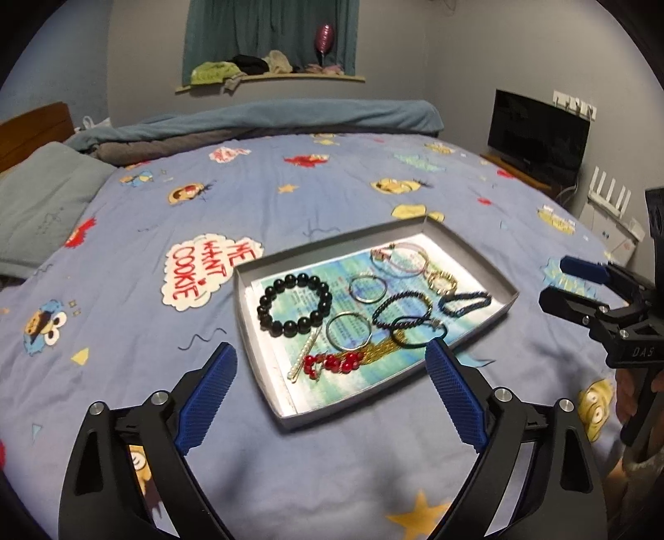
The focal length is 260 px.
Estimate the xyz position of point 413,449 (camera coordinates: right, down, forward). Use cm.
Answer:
(6.6, 14.1, 16.3)

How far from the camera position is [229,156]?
70.7 cm

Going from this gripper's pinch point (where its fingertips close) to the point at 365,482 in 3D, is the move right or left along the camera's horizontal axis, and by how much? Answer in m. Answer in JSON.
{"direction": "right", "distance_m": 0.026}

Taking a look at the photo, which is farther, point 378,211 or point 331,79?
point 331,79

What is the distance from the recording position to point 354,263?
33.4cm

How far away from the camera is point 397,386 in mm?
208

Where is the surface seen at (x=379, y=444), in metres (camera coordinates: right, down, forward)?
(0.038, 0.136, 0.170)

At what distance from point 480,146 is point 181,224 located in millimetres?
1956

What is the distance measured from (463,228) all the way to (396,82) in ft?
7.482

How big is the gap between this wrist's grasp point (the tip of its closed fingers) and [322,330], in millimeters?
130

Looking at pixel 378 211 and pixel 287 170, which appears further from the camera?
pixel 287 170

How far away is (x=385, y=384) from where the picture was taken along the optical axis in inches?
7.36

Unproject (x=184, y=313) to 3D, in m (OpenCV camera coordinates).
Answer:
(-0.172, 0.046, 0.262)

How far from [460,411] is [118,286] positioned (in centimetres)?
41.2

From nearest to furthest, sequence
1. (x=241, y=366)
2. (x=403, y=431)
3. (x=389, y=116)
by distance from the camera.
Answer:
(x=403, y=431) < (x=241, y=366) < (x=389, y=116)

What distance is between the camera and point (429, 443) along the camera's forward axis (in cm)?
16.6

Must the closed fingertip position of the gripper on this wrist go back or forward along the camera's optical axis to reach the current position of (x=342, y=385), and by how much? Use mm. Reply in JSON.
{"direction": "forward", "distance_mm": 80}

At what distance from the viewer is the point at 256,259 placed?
0.294m

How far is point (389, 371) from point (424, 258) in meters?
0.182

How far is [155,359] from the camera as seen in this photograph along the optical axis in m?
0.210

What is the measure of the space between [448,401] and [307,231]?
340mm

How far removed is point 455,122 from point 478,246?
1.964m

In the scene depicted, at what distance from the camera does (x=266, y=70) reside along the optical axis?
1601 mm

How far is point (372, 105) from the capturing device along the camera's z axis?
1.005 metres

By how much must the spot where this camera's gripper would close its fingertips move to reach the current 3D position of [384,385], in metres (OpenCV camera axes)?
(0.042, 0.054, 0.057)

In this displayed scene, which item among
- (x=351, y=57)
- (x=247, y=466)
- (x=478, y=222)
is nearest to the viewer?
(x=247, y=466)

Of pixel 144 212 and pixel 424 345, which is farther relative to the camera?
pixel 144 212
